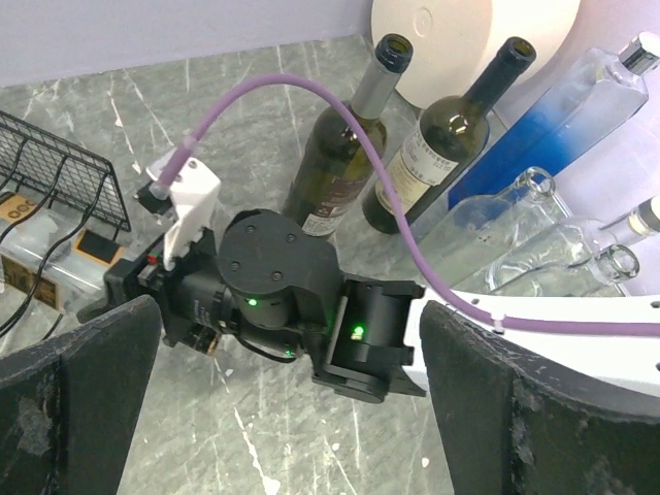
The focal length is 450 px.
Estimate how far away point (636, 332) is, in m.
0.225
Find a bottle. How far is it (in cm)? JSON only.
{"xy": [334, 174], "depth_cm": 43.6}
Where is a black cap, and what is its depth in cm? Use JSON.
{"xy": [394, 51], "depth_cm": 33.7}
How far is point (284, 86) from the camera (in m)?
0.696
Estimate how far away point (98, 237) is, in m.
0.410
